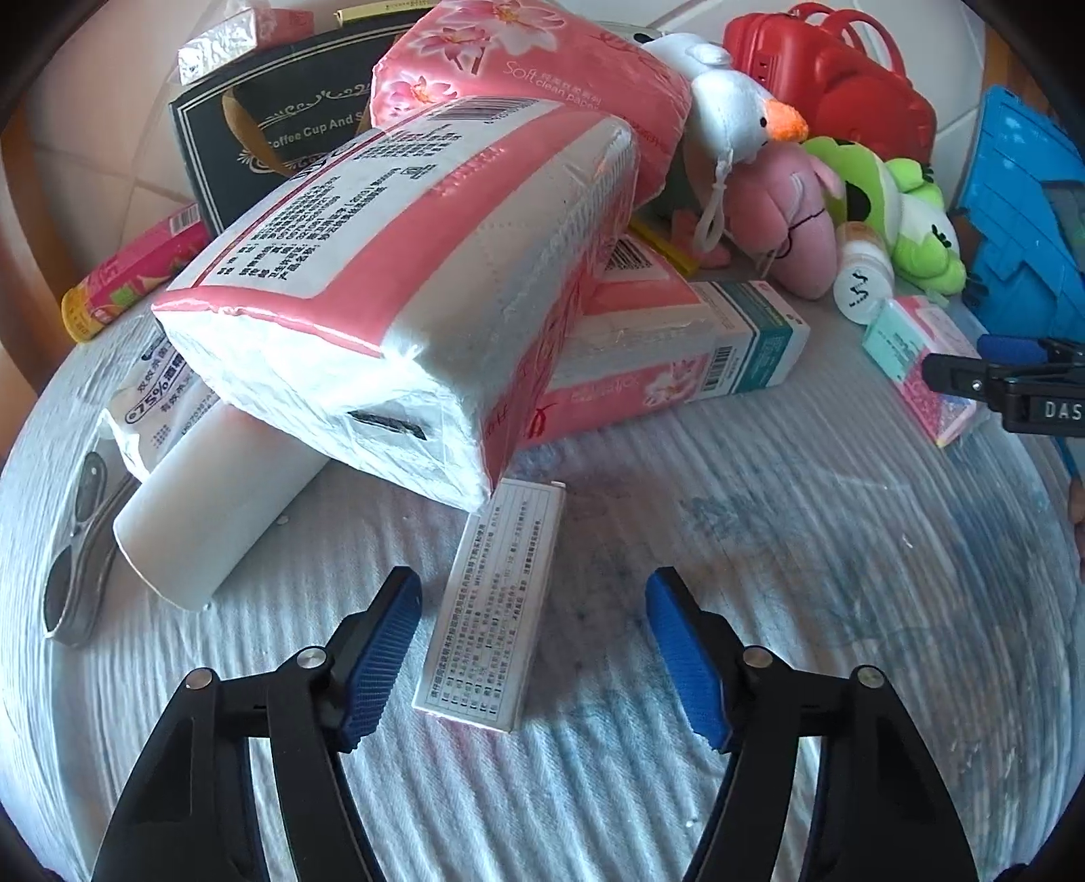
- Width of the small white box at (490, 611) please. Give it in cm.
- 2.6 centimetres
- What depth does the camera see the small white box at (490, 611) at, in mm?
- 104 millimetres
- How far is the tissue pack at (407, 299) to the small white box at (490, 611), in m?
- 0.081 metres
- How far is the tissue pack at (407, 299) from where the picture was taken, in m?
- 0.049 metres
